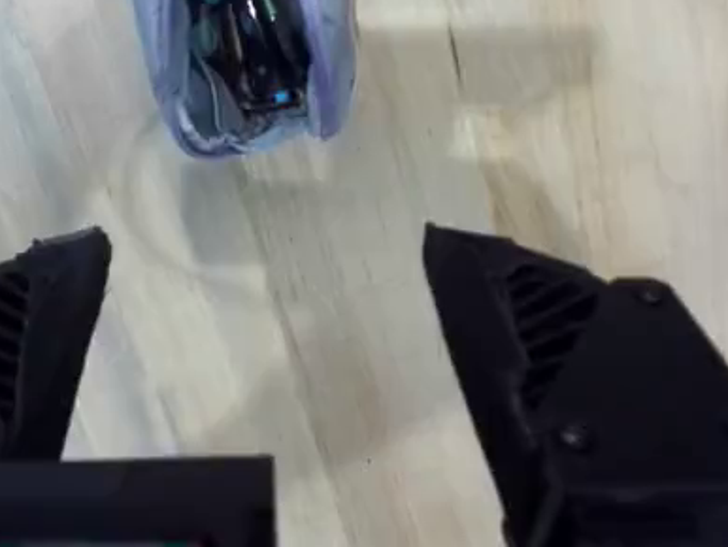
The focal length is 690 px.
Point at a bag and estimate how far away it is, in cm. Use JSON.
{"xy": [223, 123], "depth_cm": 34.2}
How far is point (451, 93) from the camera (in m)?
0.378
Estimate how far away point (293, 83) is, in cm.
34.6
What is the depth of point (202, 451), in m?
0.450
